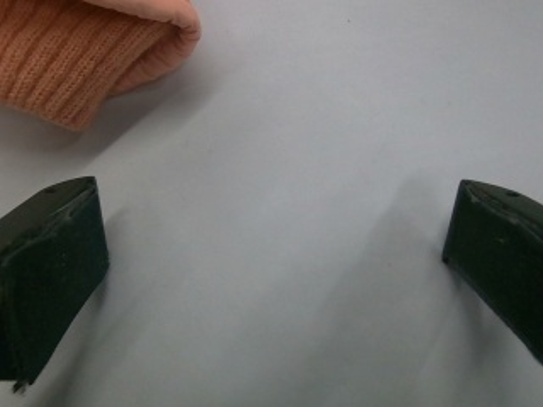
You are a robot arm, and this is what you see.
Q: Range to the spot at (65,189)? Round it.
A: 8 centimeters
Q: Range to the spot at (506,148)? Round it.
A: 12 centimeters
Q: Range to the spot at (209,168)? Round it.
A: 11 centimeters
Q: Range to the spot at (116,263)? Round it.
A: 9 centimeters
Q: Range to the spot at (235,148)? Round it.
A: 11 centimeters
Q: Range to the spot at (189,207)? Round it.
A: 10 centimeters
